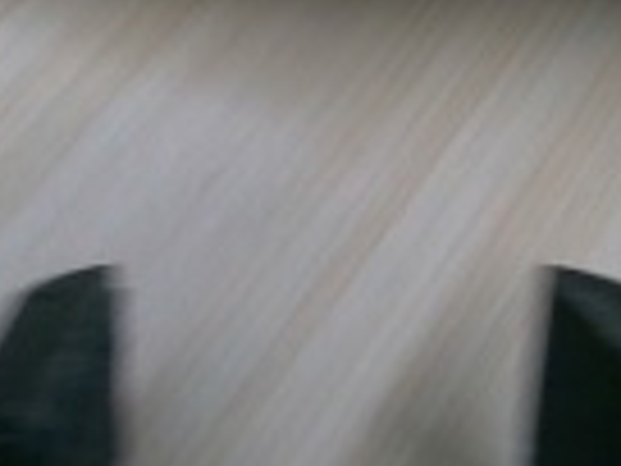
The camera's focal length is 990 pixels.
[INFO] depth offset the surface at [595, 79] relative to the surface at [317, 344]: 0.024 meters
[INFO] the surface at [15, 358] range from camera: 0.076 meters
[INFO] the surface at [376, 84] distance to camera: 0.139 meters
[INFO] the surface at [15, 185] distance from lens: 0.126 meters
[INFO] the surface at [317, 344] to the surface at [595, 79] dist: 0.058 meters
